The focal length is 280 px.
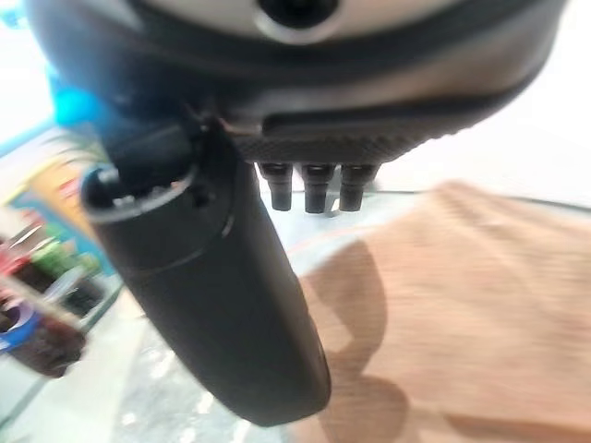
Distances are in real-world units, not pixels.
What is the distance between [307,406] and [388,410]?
55 millimetres

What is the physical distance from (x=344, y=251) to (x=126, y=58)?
16.6 cm

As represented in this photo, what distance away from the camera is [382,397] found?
0.132m

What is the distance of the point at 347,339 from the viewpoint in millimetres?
159

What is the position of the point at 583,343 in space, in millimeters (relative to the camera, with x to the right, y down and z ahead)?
(124, 49, 118)

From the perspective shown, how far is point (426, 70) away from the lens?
0.045m

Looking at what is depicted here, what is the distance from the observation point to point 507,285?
0.149 meters

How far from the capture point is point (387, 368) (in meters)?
0.141

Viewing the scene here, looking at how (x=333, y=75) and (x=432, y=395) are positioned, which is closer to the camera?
(x=333, y=75)

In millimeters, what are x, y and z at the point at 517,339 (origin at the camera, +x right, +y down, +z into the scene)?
(103, 50, 129)

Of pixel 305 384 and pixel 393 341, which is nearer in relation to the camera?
pixel 305 384

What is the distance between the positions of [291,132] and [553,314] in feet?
0.514

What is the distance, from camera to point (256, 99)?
47mm

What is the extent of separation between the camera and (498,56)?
0.144 ft

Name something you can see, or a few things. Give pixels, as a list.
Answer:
- cloth (479, 304)

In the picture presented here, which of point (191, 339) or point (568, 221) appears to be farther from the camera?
point (568, 221)

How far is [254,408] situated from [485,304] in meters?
0.129

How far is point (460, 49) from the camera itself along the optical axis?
4.2 centimetres
